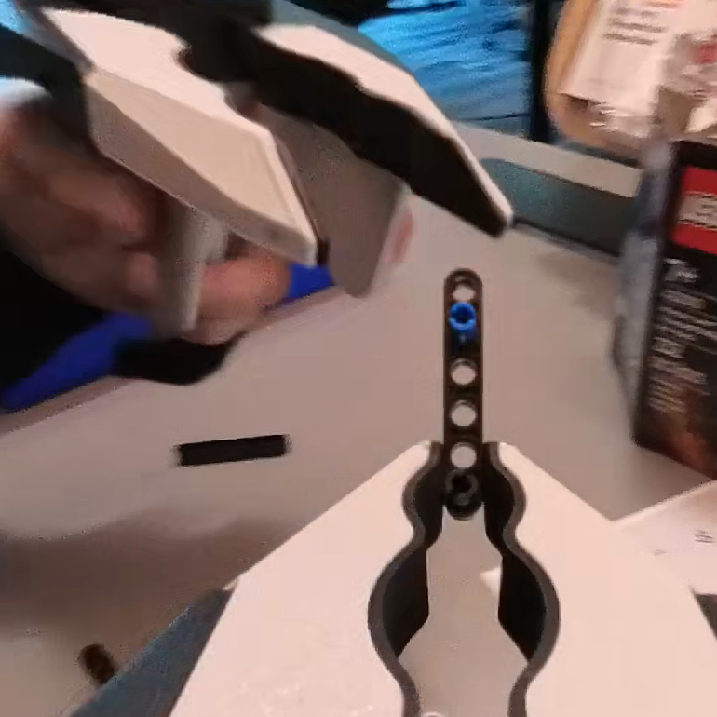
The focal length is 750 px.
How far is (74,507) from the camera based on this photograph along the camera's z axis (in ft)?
1.207

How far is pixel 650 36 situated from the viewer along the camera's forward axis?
1.473ft

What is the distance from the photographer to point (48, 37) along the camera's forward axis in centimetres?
19.0

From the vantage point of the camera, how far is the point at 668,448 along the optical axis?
1.113 ft

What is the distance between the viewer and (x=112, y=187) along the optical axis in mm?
221

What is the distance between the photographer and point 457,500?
0.132 meters

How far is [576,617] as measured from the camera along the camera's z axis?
0.083m
